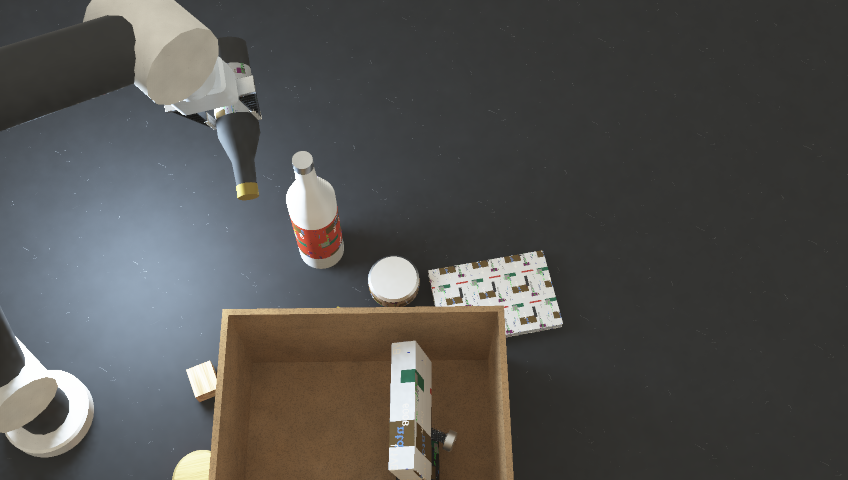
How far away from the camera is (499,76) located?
1766 mm

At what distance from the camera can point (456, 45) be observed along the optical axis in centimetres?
179.6

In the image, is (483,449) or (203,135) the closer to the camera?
(483,449)

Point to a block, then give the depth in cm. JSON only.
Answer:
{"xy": [203, 380], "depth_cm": 147.8}

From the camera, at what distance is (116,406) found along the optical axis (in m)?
1.488

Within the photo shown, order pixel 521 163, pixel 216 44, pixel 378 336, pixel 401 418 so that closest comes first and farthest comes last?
pixel 216 44, pixel 401 418, pixel 378 336, pixel 521 163

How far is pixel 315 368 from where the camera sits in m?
1.514

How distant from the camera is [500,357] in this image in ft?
4.253

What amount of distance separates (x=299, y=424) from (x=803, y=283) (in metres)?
0.876

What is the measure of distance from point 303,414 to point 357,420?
0.086 metres

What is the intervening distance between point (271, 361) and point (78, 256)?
39.4 cm

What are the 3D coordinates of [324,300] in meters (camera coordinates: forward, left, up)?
(1.568, 0.167, -0.102)

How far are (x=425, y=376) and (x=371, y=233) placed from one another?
0.336m

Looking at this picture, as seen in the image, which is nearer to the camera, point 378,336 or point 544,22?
point 378,336

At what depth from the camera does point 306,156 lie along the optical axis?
1.340m

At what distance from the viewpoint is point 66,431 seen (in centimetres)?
143.6

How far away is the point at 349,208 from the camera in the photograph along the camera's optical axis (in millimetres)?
1643

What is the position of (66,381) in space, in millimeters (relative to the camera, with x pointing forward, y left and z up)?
(1470, 563, -223)
